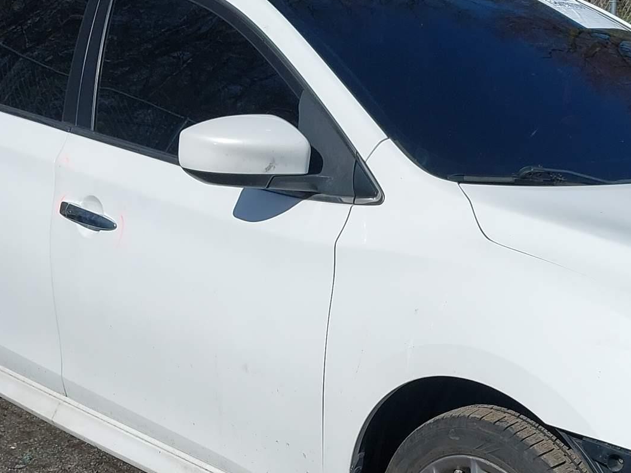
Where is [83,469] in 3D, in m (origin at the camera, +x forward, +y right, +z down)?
(4.79, -0.84, 0.85)

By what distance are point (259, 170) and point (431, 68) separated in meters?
0.69

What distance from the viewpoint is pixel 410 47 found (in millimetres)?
3741

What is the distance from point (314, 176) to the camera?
11.1ft

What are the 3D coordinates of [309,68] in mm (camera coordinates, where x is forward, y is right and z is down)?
(3539, -10, -443)

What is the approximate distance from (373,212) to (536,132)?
23.5 inches

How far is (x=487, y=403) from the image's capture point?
9.86 feet

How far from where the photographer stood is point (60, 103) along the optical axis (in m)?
4.35

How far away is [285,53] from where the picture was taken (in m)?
3.61

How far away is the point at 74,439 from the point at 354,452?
6.85 ft

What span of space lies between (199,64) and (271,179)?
2.16 ft

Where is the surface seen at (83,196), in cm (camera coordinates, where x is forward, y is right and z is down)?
(406, -69, -12)

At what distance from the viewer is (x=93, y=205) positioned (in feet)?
13.2

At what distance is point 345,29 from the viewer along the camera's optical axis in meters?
3.74

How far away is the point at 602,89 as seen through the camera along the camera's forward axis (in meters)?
3.89

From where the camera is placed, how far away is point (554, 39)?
161 inches
